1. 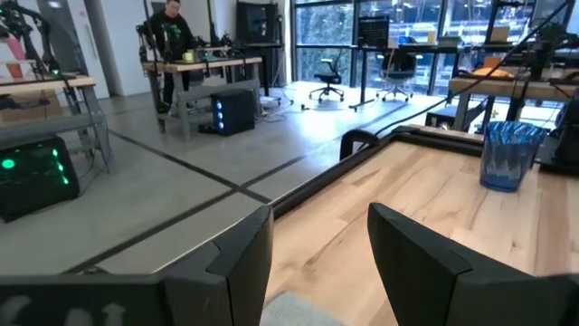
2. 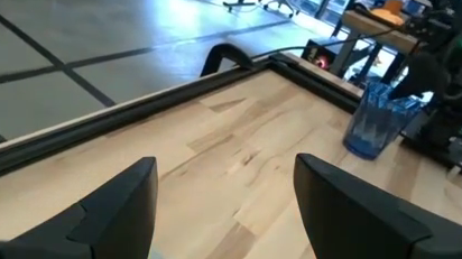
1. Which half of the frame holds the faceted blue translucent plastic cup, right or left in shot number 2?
Right
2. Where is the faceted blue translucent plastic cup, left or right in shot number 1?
Right
